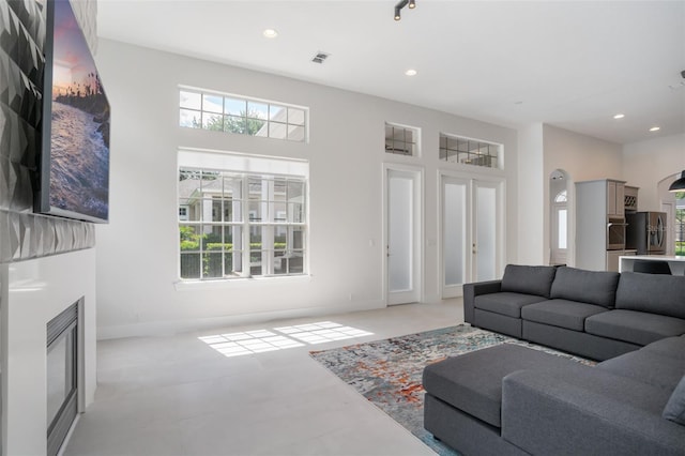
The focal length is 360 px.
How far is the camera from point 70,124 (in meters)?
1.69

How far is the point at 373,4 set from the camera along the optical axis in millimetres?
3566

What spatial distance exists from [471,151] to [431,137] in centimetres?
121

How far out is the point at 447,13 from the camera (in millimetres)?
3699

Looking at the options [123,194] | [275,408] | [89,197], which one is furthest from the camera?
[123,194]

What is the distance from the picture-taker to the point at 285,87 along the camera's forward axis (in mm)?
5234

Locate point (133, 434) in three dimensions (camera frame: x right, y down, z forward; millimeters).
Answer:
(-1293, 1273, 2242)

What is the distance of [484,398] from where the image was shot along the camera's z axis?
1.83m

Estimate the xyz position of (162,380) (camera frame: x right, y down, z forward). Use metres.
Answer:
(-1.51, 1.27, 3.03)

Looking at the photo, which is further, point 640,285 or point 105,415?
point 640,285

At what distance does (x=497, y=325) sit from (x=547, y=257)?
3764 millimetres

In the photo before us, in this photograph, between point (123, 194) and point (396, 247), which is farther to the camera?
point (396, 247)

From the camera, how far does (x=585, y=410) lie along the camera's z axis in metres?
1.45

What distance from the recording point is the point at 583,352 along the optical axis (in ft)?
11.4

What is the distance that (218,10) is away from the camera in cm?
367

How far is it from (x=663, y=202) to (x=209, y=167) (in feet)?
32.9

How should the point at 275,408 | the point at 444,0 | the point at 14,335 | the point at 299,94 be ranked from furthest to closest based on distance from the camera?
1. the point at 299,94
2. the point at 444,0
3. the point at 275,408
4. the point at 14,335

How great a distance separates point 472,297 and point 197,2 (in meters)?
4.50

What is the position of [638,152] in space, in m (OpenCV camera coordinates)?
(7.17, -1.83, 8.79)

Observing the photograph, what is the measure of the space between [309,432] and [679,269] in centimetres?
563

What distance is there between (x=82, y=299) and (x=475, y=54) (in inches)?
191

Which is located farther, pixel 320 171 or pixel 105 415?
pixel 320 171

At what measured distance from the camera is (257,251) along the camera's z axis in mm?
5148
